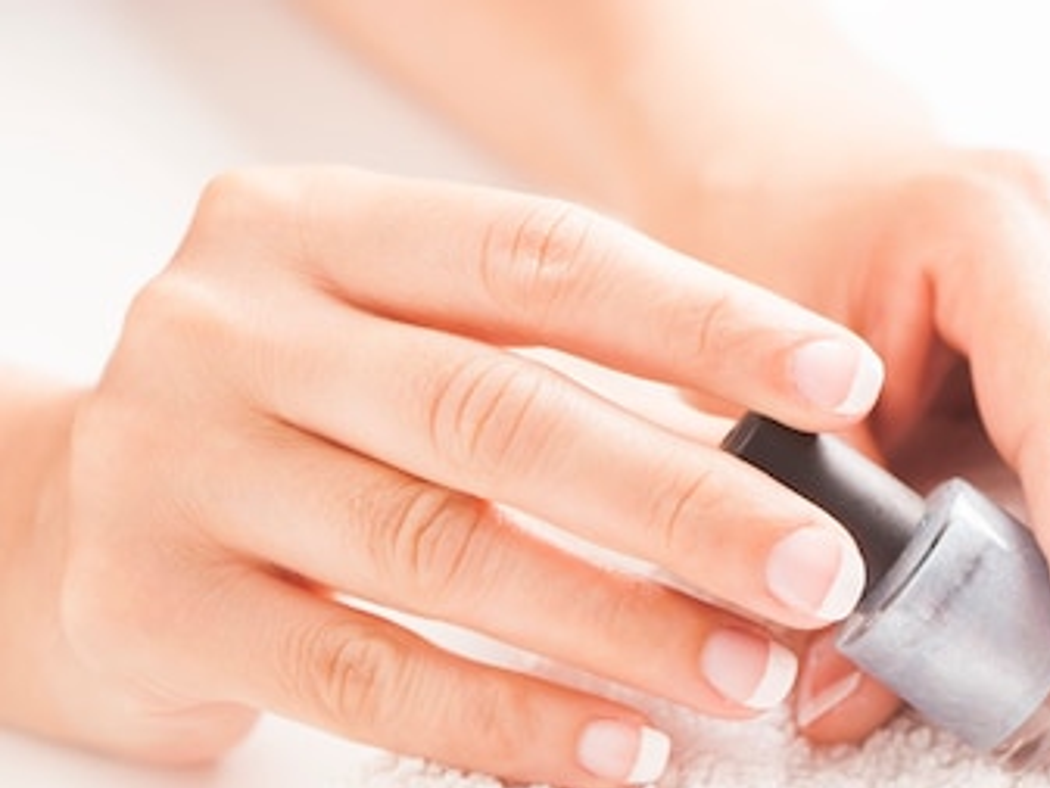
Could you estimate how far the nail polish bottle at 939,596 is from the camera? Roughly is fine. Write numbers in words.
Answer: Four hundred eighty-eight millimetres
